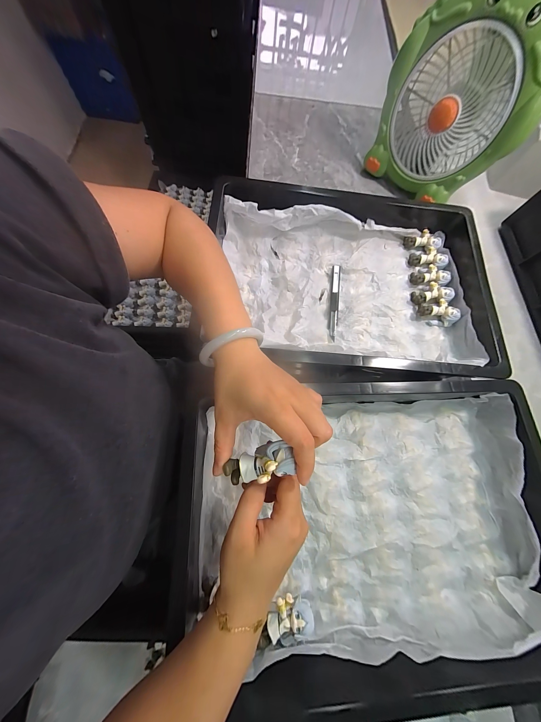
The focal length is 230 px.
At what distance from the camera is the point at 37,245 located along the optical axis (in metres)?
0.153

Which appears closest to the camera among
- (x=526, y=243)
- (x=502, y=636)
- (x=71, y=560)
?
(x=71, y=560)

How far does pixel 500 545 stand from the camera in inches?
11.85

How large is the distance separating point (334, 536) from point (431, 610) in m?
0.140

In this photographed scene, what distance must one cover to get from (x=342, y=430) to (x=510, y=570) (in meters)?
0.265

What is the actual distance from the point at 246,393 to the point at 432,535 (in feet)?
1.070

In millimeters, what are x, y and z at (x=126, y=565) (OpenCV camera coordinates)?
(-128, 182, 203)

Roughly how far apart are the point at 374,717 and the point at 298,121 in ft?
3.197

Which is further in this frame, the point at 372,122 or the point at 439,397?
the point at 372,122

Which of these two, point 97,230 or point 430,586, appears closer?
point 97,230

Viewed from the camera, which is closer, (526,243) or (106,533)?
(106,533)

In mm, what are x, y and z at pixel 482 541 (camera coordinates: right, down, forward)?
(284, 242, 304)

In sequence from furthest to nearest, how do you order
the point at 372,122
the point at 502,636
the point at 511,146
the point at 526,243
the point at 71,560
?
the point at 372,122 > the point at 526,243 > the point at 511,146 > the point at 502,636 > the point at 71,560

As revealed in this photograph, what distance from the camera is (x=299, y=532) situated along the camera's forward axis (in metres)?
0.175

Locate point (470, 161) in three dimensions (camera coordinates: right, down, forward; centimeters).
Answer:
(35.4, -35.3, 40.3)

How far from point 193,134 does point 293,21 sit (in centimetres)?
136.3

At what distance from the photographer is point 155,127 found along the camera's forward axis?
1.164 metres

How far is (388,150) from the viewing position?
473 millimetres

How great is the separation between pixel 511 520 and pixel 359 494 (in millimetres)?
198

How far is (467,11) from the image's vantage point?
1.032 ft

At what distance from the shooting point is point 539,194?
434 millimetres

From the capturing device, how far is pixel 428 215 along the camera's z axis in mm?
425

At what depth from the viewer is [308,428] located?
6.79 inches
